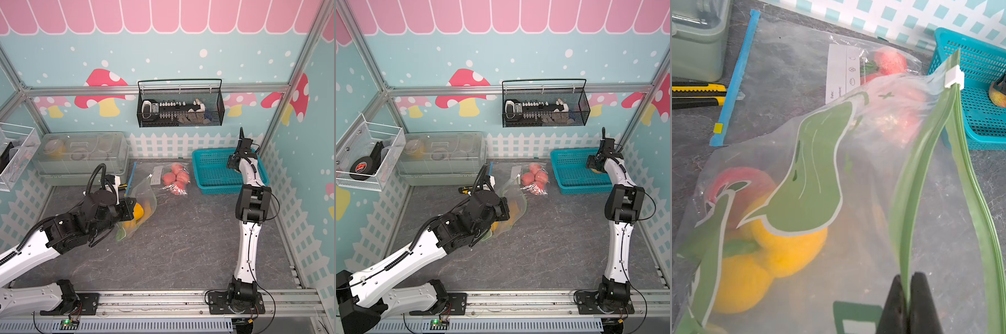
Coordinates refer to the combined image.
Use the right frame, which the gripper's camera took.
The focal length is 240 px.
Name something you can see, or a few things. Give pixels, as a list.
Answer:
- yellow pepper (767, 253)
- red fruit (737, 182)

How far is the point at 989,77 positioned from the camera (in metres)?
0.588

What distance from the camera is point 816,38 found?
49.5 centimetres

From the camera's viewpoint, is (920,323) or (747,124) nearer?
(920,323)

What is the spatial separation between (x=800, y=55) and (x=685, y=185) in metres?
0.268

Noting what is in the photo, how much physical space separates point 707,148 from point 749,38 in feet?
0.649

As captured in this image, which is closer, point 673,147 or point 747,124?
point 673,147

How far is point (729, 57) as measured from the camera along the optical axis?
17.37 inches

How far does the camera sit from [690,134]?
38.7cm

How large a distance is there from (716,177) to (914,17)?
516mm

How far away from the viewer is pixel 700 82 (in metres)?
0.402

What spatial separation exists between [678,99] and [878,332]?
401mm

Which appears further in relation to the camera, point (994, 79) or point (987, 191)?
point (994, 79)

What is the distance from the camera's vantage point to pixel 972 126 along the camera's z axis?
0.539m

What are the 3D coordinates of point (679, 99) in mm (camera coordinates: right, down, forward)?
(-197, -85, 387)

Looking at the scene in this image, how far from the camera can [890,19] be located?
1.844 ft

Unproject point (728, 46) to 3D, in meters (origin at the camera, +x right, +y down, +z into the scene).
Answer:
(-0.168, -0.183, 0.448)

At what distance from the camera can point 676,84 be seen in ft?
1.288
